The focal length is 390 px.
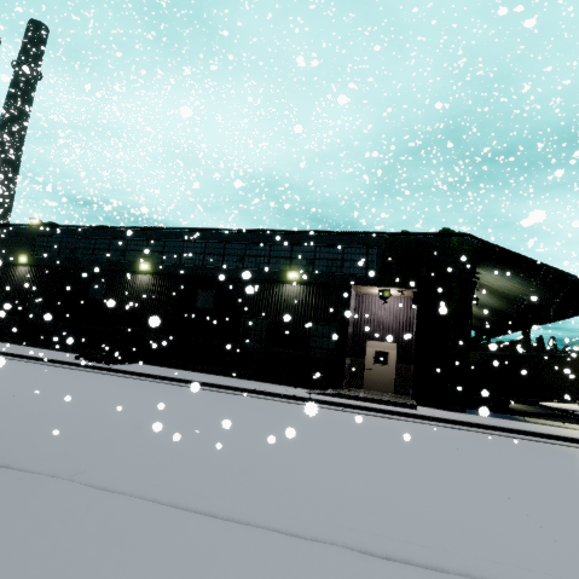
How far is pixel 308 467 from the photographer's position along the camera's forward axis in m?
6.80

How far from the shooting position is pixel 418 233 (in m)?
18.6

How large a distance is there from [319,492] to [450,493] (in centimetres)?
232

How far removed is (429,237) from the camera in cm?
1857

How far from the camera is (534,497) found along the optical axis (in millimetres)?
6846

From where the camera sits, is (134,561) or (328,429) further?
(328,429)

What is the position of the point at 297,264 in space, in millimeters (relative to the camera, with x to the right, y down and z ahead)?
(413, -1339, 20138)

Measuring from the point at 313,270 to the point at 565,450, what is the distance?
1199cm

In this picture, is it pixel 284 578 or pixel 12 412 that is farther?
pixel 12 412

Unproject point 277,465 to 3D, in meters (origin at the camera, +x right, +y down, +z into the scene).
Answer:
(-0.22, 2.99, 6.63)

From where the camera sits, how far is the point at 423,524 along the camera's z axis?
5017 millimetres

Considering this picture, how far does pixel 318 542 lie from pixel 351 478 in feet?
10.4

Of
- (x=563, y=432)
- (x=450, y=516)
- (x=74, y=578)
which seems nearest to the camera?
(x=74, y=578)

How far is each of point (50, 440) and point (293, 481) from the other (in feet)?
13.4

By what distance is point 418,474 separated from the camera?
727cm

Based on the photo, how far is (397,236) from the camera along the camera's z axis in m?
18.9

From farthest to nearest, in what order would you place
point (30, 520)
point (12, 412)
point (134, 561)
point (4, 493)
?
1. point (12, 412)
2. point (4, 493)
3. point (30, 520)
4. point (134, 561)

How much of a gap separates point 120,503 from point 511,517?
5287 millimetres

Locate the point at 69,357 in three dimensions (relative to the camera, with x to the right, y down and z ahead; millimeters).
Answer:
(-11500, 3519, 19785)

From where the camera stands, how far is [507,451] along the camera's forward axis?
1080 centimetres

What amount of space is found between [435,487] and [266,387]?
437 inches

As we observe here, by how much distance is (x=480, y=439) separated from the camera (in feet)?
40.1
